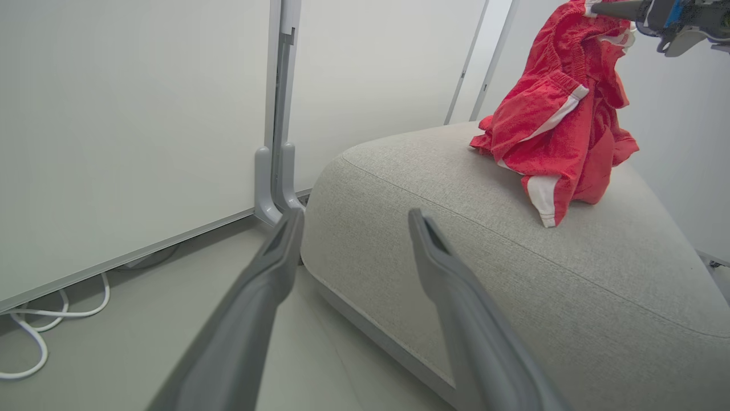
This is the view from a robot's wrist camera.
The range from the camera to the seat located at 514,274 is 12.0 inches.
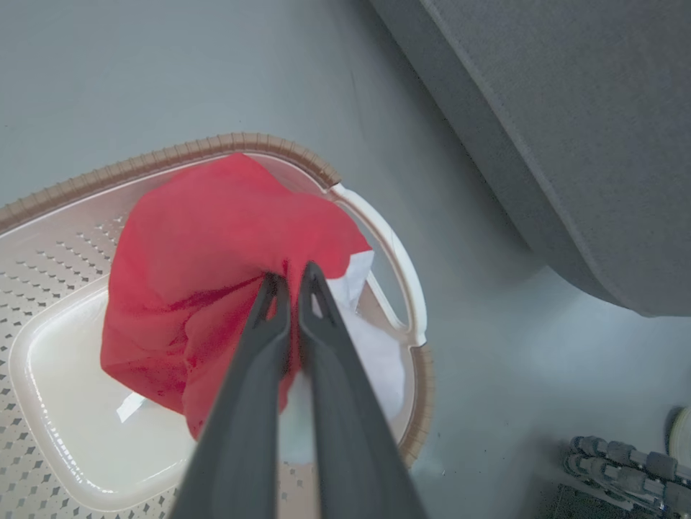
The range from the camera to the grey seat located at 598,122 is 11.0 inches.
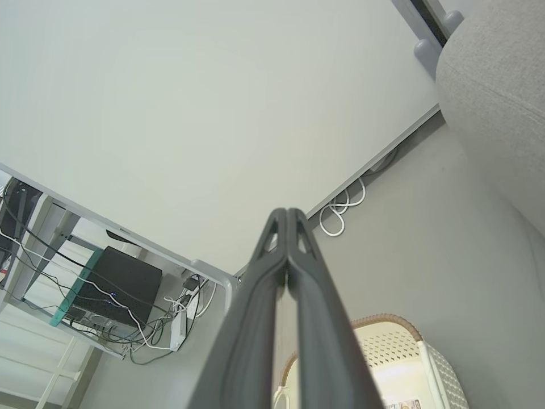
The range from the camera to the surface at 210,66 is 25.3 inches.
